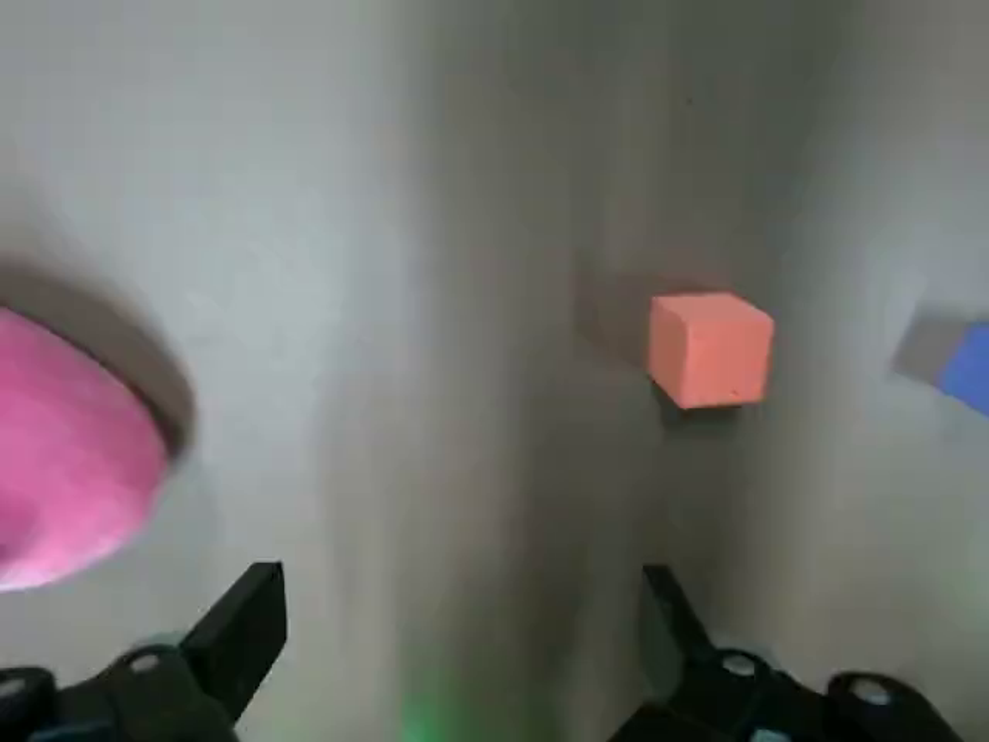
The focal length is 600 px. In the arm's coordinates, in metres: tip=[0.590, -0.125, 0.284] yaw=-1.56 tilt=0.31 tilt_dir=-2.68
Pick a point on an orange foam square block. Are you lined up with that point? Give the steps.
Orange foam square block: at (708, 339)
Where the gripper would land: (434, 291)
Gap right in the picture: about 0.176 m
Gap up in the picture: about -0.024 m
Picture right, in the arm's axes = (cos(yaw), sin(yaw)) = (cos(-1.56), sin(-1.56)) = (0.011, -1.000)
Picture up, in the arm's axes = (-sin(yaw), cos(yaw)) = (1.000, 0.011)
Move = gap right * picture right + gap up * picture up = 0.176 * (0.011, -1.000) + (-0.024) * (1.000, 0.011) = (-0.022, -0.176) m
Target = tip + move = (0.590, -0.125) + (-0.022, -0.176) = (0.568, -0.301) m
Length of the move = sqrt((-0.022)^2 + (-0.176)^2) = 0.177 m
Lined up (within 0.02 m)? 0.177 >= 0.02, so no
